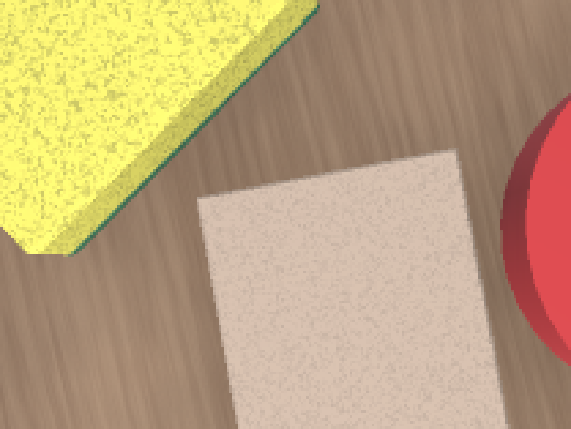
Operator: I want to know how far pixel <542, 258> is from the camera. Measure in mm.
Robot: about 264 mm
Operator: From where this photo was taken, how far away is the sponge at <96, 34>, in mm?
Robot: about 282 mm
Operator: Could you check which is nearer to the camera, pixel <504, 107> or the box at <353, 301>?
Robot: the box at <353, 301>
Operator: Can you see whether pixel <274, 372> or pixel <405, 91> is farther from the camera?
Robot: pixel <405, 91>
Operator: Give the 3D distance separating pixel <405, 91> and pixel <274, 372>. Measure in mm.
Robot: about 98 mm
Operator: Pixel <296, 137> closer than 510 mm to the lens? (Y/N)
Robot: Y
